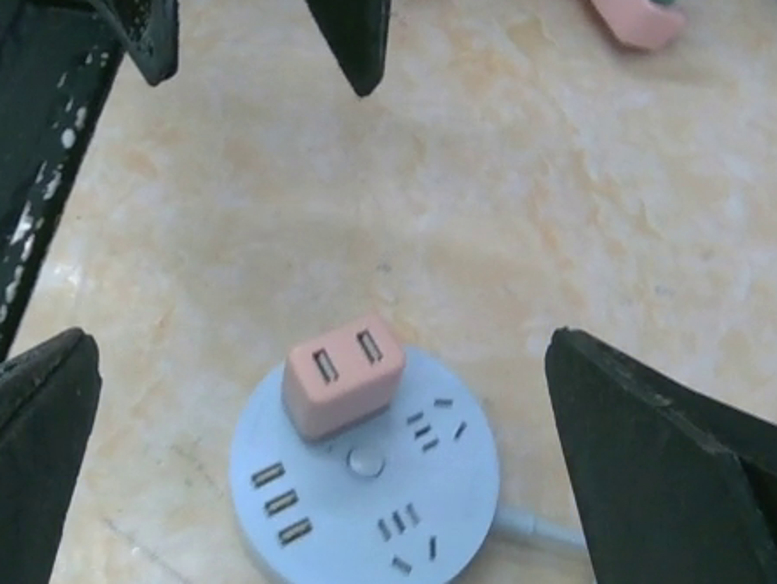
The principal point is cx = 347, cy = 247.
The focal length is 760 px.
**Where does the round white socket hub lie, in inches, relative to the point between the gripper's closed fingertips? Use camera axes x right, y down, z forward.**
[0.4, 3.1, 5.5]

**Please report the offset of the pink plug from the fingertips as a signed x, y, z triple in inches along the camera axes x right, y down, z forward.**
[0.1, 0.8, 4.8]

